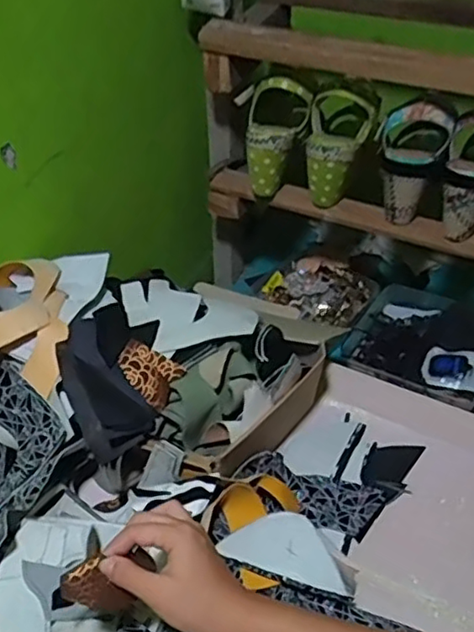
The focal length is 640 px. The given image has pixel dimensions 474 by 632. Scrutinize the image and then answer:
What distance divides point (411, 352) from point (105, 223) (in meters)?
0.48

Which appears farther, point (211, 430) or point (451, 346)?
point (451, 346)

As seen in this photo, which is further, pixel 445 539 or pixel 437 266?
pixel 437 266

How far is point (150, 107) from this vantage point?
3.052 ft

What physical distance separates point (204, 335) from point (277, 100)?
14.66 inches

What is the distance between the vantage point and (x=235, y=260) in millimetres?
1150

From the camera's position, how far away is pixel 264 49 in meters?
0.80

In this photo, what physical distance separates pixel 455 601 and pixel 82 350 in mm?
442

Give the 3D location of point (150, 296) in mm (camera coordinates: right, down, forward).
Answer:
(-101, -20, 742)

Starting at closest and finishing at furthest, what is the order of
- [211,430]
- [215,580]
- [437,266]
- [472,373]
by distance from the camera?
1. [215,580]
2. [211,430]
3. [472,373]
4. [437,266]

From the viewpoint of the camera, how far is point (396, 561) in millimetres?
639

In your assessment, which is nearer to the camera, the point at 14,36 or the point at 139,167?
the point at 14,36

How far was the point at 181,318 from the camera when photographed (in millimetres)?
690

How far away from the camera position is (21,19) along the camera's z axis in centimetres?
64.5

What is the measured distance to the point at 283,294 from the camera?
105.2 centimetres

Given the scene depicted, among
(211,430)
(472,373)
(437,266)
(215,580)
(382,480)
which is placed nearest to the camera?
(215,580)

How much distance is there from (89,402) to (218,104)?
1.712ft

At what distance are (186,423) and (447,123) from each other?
1.557ft

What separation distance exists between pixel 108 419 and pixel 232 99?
0.49 metres

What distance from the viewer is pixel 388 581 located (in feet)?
2.05

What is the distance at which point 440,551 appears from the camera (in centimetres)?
65.2

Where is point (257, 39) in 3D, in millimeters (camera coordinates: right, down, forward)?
(20, -318, 803)

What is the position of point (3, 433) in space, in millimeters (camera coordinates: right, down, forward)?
(-247, 124, 645)
